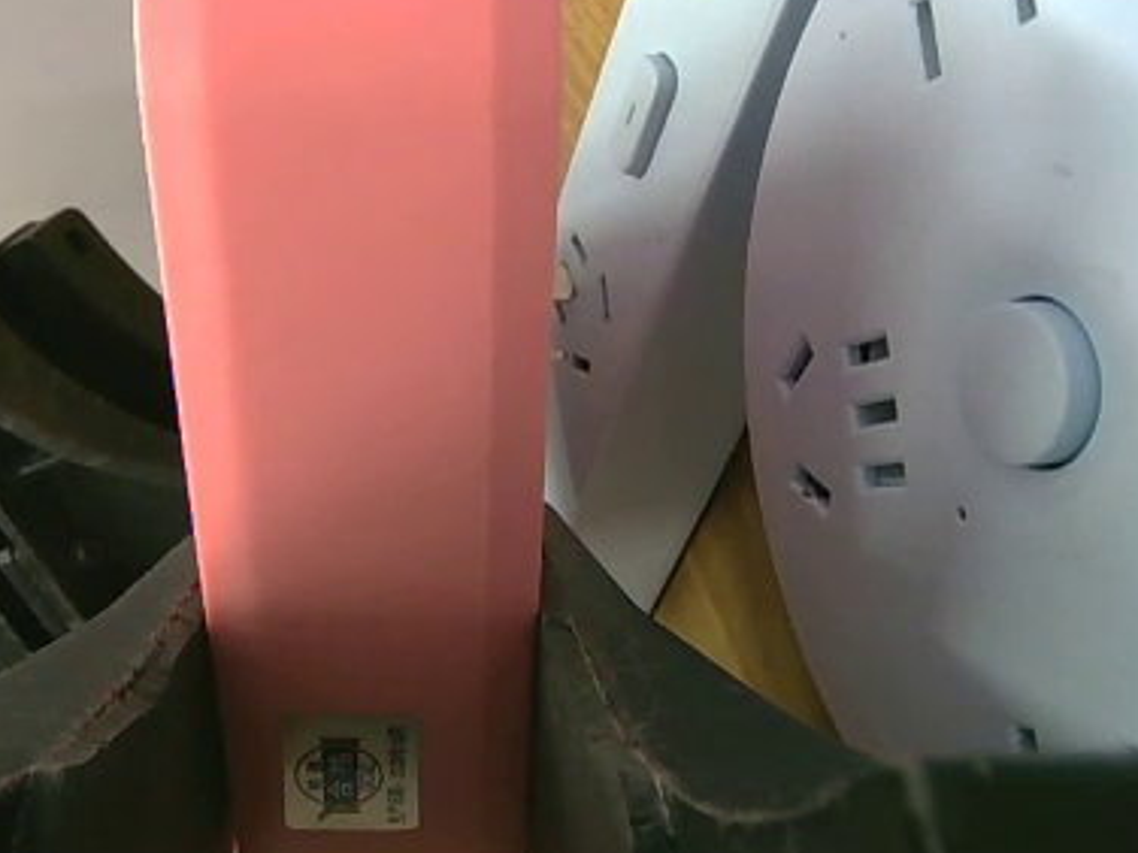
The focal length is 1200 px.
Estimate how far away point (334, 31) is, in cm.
8.5
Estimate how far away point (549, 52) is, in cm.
8.7
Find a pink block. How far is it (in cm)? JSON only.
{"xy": [346, 25], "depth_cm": 8.5}
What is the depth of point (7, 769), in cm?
7.2
